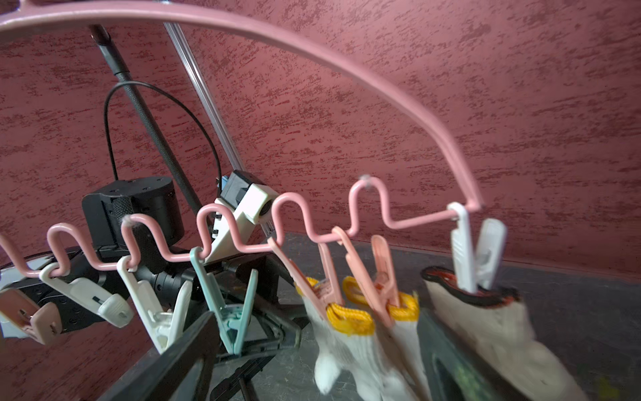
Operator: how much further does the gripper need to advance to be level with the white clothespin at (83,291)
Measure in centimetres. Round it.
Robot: 8 cm
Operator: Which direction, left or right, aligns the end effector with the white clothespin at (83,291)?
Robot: left
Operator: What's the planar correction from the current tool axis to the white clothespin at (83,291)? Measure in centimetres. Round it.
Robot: left: 21 cm / down: 8 cm
